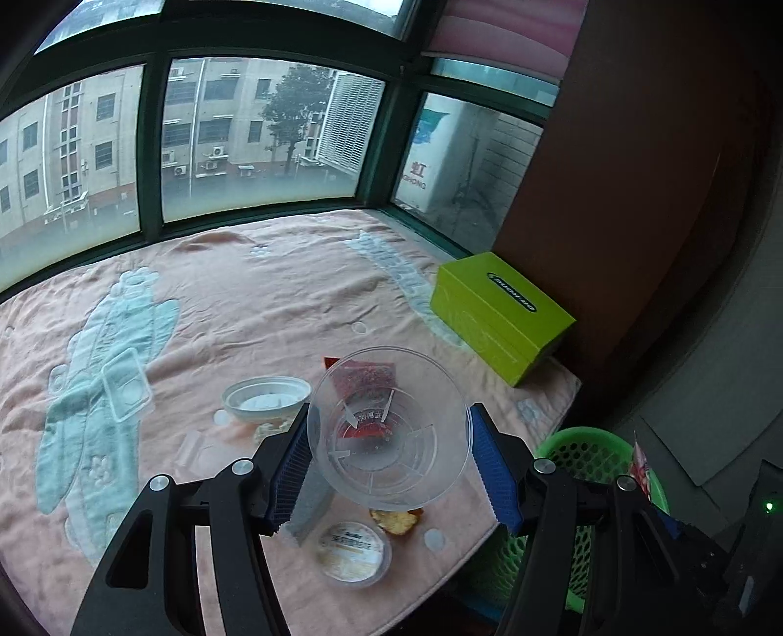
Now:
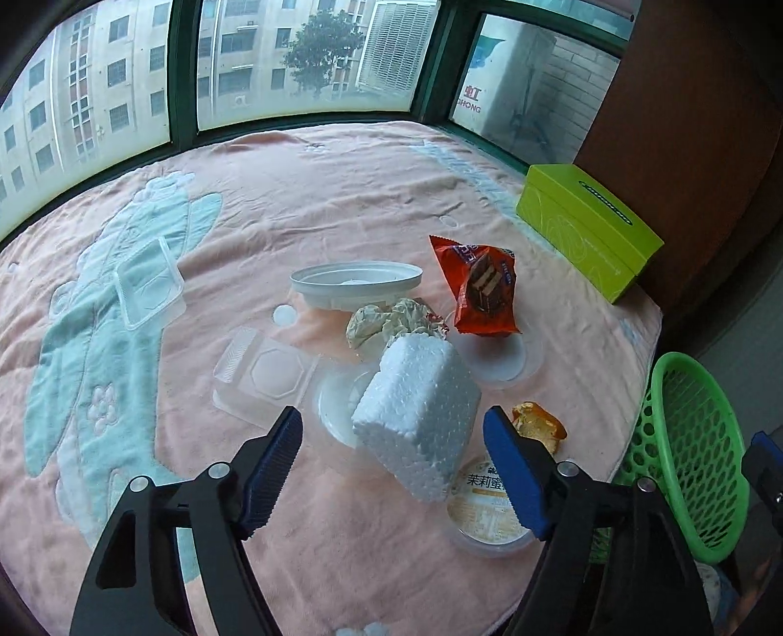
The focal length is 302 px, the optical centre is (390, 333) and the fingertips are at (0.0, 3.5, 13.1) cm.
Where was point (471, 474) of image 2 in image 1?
[334, 535]
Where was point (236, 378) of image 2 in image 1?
[188, 463]
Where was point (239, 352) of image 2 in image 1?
[189, 447]
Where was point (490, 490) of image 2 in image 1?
[346, 546]
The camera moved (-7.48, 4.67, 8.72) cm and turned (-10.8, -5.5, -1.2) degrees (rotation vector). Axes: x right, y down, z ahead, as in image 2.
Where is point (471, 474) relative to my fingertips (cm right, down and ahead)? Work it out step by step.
In image 1: (334, 535)
Lens distortion: too large to triangulate
Estimated depth ≈ 15.2 cm
Right of the camera ≈ 4.5 cm
Down from the camera ≈ 8.0 cm
Offset = (right, down, depth) - fingertips = (4.5, 8.0, 15.2) - (0.0, 3.5, 13.1) = (4.5, 4.5, 2.1) cm
Would closing now pinch that exact spot? no
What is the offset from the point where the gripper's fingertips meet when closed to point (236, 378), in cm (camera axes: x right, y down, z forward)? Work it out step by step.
In image 1: (188, 463)
Lens distortion: too large to triangulate
Estimated depth ≈ 15.8 cm
Right of the camera ≈ -9.0 cm
Down from the camera ≈ 2.6 cm
Offset = (right, down, depth) - fingertips = (-9.0, 2.6, 15.8) - (0.0, 3.5, 13.1) = (-9.0, -0.9, 2.7) cm
Would closing now pinch that exact spot? no
